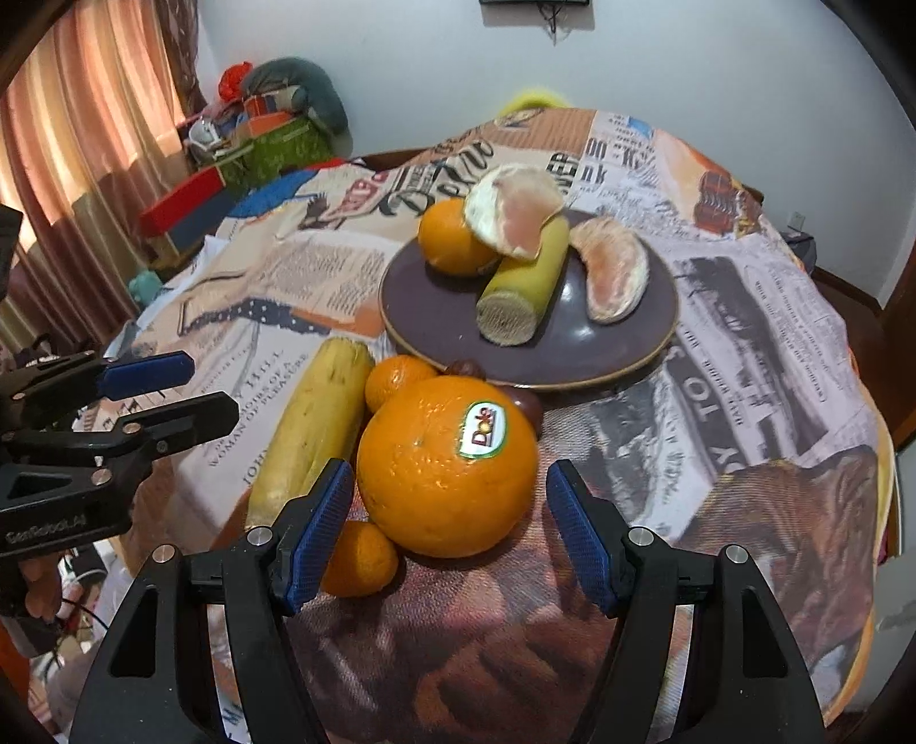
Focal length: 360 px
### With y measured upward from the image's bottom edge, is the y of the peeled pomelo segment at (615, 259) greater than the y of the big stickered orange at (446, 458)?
yes

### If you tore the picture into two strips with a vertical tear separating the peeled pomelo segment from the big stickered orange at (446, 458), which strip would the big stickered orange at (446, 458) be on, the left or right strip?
left

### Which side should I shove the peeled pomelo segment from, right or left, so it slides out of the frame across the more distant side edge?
right

